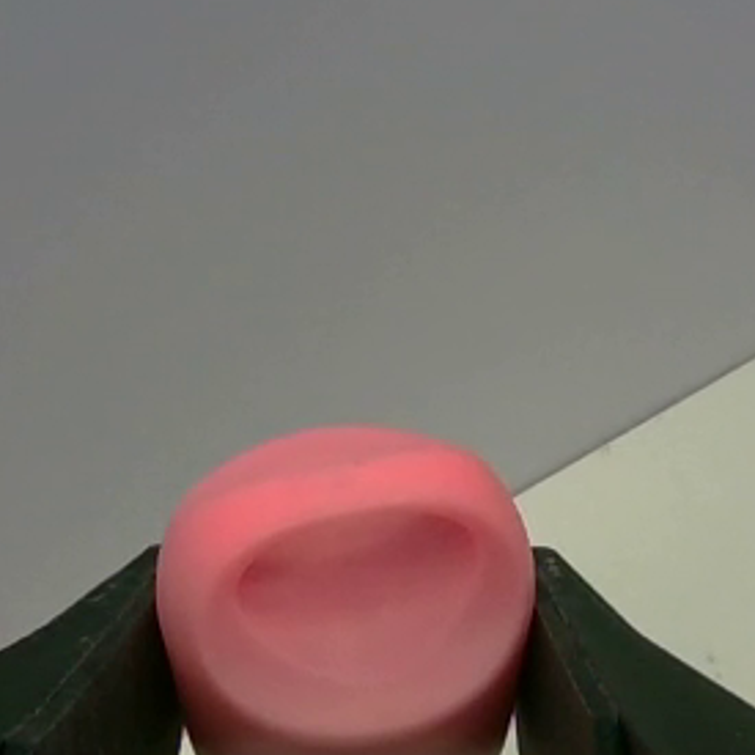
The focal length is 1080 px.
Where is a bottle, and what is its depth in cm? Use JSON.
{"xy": [344, 569], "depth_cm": 11.7}
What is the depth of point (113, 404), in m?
0.327
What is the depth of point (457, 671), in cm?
11.5
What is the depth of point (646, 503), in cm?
48.1
